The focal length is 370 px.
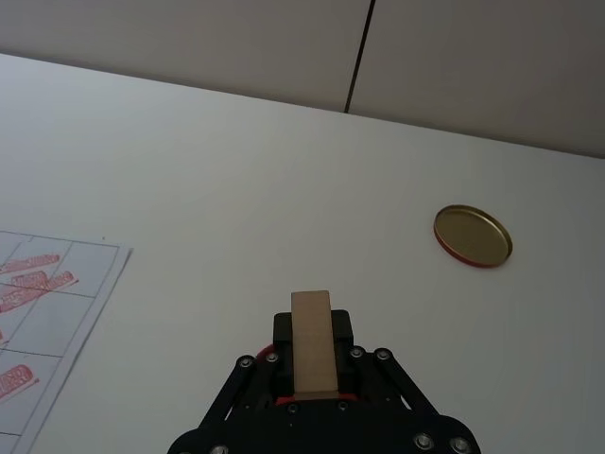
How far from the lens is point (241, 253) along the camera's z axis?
10.59 inches

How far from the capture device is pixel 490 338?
0.249 m

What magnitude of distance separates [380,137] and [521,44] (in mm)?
148

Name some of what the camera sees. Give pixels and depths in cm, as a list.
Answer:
- small tan wooden block (312, 340): 15.5 cm

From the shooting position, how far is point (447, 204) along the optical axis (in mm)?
328

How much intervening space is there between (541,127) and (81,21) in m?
0.481

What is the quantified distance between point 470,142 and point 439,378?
265 mm

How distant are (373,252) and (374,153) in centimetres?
11.9

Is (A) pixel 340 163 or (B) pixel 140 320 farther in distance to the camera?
(A) pixel 340 163

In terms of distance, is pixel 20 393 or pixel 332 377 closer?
pixel 332 377

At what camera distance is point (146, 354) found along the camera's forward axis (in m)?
0.216

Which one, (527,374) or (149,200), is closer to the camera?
(527,374)

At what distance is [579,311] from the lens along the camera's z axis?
0.273m

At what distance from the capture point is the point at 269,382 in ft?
0.459

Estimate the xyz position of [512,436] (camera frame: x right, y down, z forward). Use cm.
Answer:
(11.9, 11.9, 20.9)

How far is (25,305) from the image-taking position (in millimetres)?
228

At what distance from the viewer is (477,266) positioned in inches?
11.22

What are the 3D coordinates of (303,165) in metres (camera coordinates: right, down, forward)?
(0.002, -0.056, 0.336)
